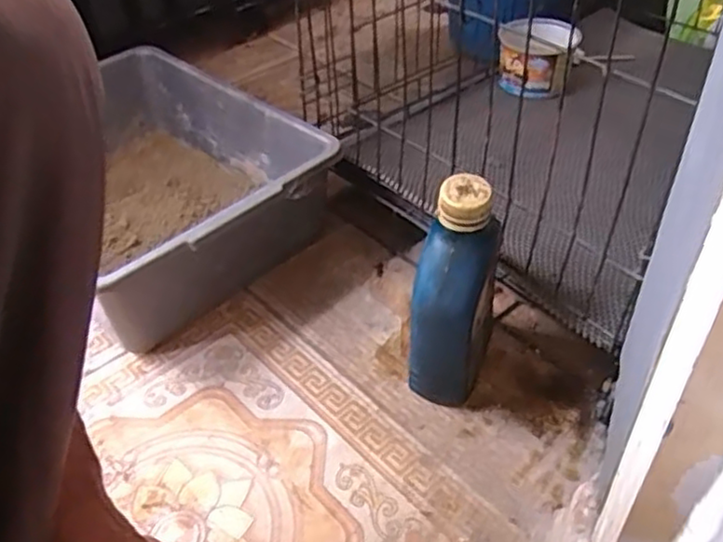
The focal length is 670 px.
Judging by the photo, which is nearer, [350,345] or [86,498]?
[86,498]

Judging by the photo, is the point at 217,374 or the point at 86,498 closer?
the point at 86,498

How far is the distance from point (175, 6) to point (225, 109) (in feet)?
1.225

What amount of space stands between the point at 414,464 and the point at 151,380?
269mm

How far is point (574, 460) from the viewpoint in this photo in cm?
56.4

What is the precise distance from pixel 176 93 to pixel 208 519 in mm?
578

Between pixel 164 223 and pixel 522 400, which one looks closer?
pixel 522 400

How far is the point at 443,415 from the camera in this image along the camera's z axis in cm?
60.6

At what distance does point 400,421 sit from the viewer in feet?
1.973

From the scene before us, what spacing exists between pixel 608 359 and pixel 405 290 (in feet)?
0.716

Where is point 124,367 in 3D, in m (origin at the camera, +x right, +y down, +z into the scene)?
(-0.232, 0.094, 0.661)

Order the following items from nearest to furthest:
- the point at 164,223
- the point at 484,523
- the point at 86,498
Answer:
the point at 86,498
the point at 484,523
the point at 164,223

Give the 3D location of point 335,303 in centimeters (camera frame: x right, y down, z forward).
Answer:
(-2.7, 3.4, 71.5)

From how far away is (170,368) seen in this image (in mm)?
662

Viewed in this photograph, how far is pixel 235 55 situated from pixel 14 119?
3.319ft

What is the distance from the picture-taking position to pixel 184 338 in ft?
2.274

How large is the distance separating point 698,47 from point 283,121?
2.203 ft

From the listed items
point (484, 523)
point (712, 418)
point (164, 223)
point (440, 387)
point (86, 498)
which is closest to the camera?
point (712, 418)

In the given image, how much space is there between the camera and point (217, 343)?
0.678 meters

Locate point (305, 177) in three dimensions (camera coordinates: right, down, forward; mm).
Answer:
(-57, -95, 682)

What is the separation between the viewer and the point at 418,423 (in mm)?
599

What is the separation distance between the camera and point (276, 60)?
1153 mm

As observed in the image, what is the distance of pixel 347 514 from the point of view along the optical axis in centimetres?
53.8
